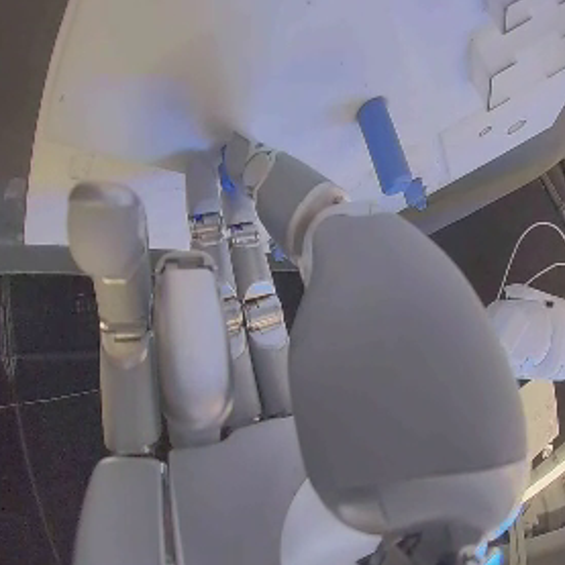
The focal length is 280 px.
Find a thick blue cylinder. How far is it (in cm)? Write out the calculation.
Location: (382, 141)
Opposite edges: (368, 100), (400, 192)
Span in pixels = sqrt((400 - 368)^2 + (192 - 100)^2) = 97 px
Actual span ≈ 4.4 cm
Depth = focal length * actual span / span in pixels = 280 * 4.4 / 97 = 12.7 cm
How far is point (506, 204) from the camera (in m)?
0.64
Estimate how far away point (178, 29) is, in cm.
7.7
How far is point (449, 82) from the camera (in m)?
0.15
